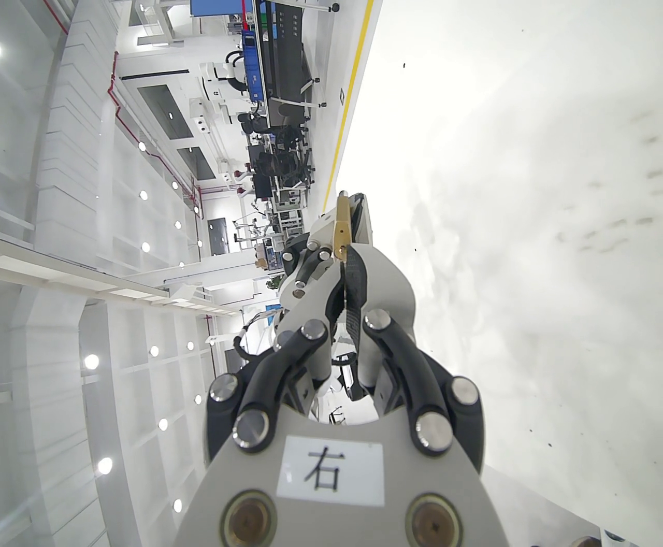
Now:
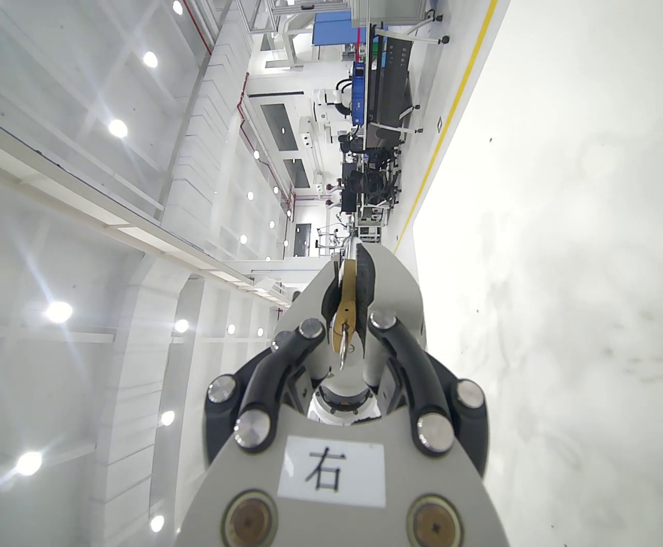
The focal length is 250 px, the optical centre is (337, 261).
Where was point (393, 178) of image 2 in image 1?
[305, 157]
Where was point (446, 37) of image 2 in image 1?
[336, 5]
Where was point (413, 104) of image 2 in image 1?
[312, 78]
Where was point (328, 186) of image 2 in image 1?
[236, 173]
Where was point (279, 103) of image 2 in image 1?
[161, 84]
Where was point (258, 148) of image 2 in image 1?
[143, 139]
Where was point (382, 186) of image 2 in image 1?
[294, 166]
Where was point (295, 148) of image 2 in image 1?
[189, 135]
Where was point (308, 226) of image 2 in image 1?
[222, 220]
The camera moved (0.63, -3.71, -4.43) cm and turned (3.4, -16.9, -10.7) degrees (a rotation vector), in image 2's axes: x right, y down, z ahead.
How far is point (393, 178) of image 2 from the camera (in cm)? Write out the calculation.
Match in image 1: (305, 157)
Lens distortion: small
Corrected for the turn = (305, 157) rotated by (-3.4, 16.9, 10.7) degrees = (397, 175)
Parallax in x = 397 - 393 = 4 px, too small to triangulate
Depth ≈ 493.5 cm
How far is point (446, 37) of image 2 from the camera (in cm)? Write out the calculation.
Match in image 1: (336, 5)
Lens distortion: too large to triangulate
Depth ≈ 215.5 cm
